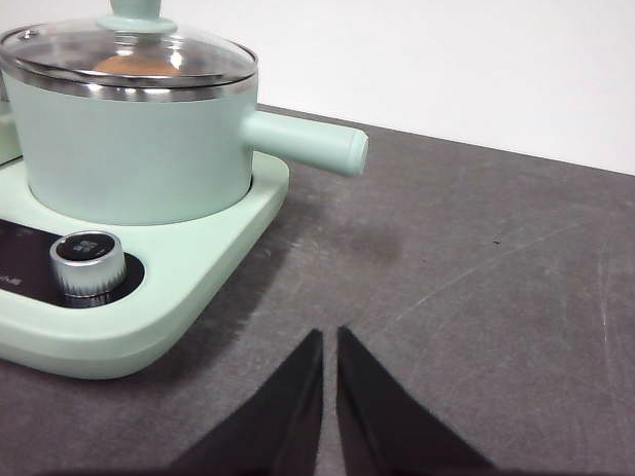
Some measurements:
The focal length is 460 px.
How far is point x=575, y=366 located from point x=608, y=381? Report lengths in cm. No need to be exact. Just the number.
2
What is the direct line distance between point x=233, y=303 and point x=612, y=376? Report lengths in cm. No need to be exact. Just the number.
26
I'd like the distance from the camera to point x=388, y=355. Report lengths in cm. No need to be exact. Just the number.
30
